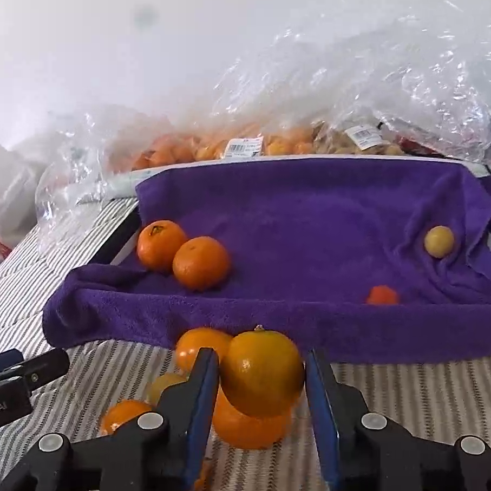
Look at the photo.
From the camera, how far is the orange located at 202,262?
Answer: 235 millimetres.
How wide is the orange located at 202,262 from the gripper's point of view?
Answer: 42 millimetres.
need distance the orange located at 202,262 to the small yellow fruit located at 440,238
Answer: 177 millimetres.
